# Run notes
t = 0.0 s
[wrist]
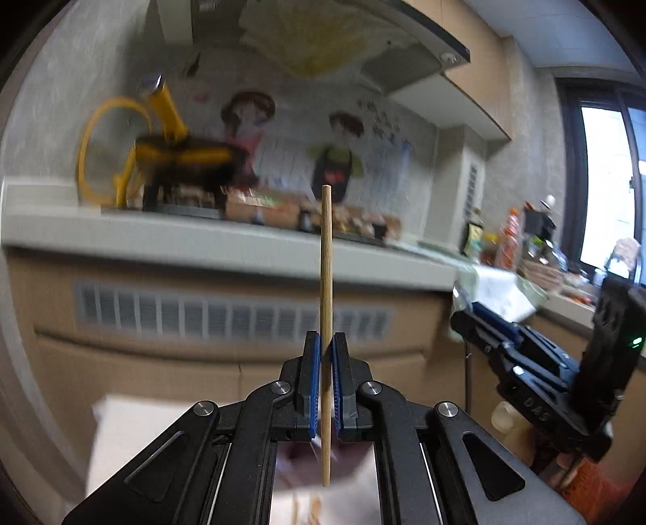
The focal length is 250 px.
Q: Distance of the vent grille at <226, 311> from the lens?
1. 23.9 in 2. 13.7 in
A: 2. 13.7 in
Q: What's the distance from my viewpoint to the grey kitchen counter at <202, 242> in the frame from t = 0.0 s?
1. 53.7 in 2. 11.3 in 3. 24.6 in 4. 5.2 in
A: 2. 11.3 in
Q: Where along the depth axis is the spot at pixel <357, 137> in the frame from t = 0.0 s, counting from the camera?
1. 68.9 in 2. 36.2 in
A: 2. 36.2 in
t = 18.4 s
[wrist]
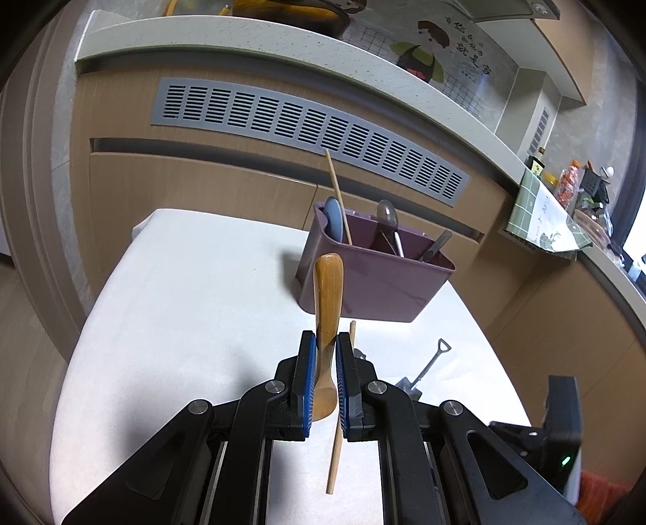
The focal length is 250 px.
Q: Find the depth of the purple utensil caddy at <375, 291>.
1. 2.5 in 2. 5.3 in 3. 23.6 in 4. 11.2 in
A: 4. 11.2 in
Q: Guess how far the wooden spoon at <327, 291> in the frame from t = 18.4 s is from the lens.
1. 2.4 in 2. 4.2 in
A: 2. 4.2 in
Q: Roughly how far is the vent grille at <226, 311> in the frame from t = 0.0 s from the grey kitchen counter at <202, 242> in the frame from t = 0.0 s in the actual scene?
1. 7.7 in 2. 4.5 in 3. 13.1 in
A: 2. 4.5 in
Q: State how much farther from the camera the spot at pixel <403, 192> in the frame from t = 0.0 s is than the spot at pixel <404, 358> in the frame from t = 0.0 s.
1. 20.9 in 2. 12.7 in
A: 1. 20.9 in
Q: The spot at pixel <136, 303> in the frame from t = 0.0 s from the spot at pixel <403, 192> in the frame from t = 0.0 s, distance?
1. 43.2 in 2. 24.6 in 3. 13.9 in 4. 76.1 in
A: 1. 43.2 in
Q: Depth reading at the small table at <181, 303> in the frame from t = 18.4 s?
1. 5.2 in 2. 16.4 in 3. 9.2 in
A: 3. 9.2 in
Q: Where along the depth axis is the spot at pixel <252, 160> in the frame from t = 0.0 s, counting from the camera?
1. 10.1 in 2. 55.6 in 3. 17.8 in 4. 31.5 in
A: 4. 31.5 in
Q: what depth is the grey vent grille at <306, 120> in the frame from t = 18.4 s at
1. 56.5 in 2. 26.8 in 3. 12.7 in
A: 3. 12.7 in
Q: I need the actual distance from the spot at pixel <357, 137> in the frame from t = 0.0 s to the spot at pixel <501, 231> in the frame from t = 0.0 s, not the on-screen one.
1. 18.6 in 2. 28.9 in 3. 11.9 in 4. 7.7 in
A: 2. 28.9 in
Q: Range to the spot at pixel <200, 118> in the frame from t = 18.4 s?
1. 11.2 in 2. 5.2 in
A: 1. 11.2 in
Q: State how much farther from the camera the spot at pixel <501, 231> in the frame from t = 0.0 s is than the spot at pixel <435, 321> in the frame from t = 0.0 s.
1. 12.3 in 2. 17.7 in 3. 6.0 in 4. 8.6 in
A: 1. 12.3 in
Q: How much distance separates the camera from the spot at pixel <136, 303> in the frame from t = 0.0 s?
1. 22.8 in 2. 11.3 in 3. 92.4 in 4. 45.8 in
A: 2. 11.3 in
